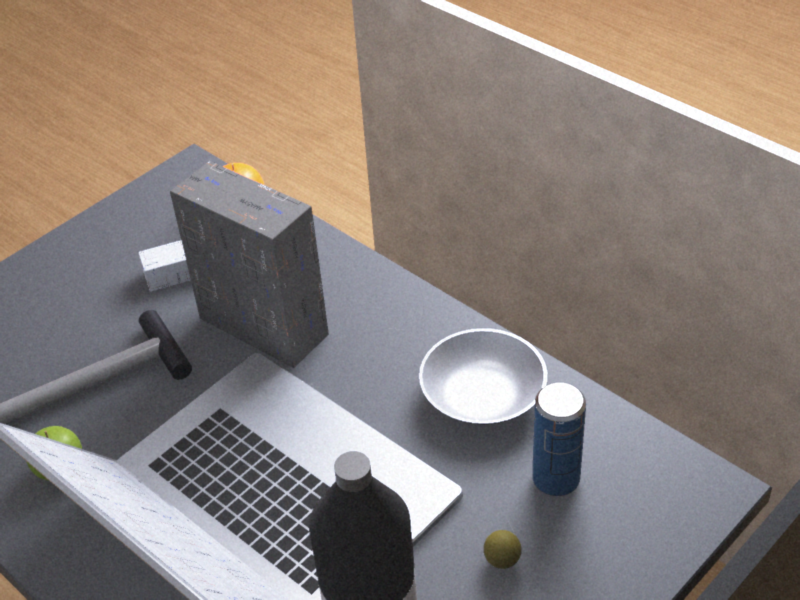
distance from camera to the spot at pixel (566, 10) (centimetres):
344
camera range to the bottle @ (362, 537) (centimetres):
101
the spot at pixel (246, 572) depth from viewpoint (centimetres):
125
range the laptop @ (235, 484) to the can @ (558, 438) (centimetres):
37
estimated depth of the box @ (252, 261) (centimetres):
141
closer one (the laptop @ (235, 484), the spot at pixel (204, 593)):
spot at pixel (204, 593)
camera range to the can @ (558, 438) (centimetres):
127
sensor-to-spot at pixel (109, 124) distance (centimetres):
316
